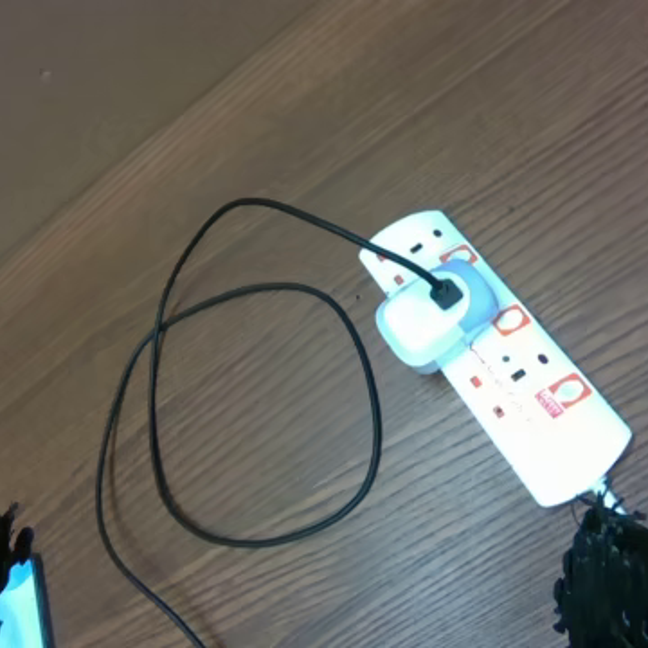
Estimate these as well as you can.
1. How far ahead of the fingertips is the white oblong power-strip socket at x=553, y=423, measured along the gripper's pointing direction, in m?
about 0.206 m
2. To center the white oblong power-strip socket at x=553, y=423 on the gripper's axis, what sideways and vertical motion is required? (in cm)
right by 14.6 cm; down by 11.9 cm
